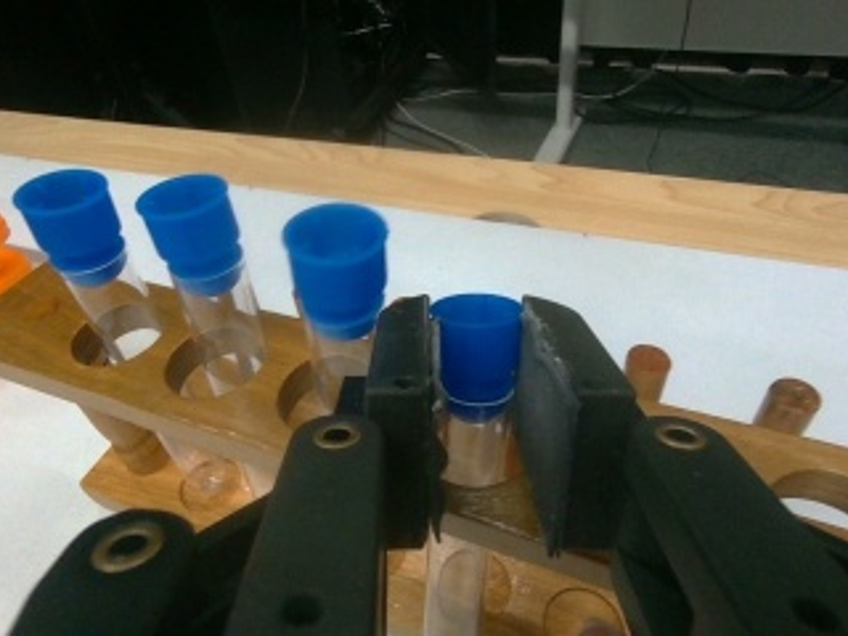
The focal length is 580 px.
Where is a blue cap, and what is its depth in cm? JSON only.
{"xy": [335, 237], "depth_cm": 8.9}
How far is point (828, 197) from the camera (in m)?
0.32
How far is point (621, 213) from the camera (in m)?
0.33
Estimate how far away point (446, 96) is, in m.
1.93
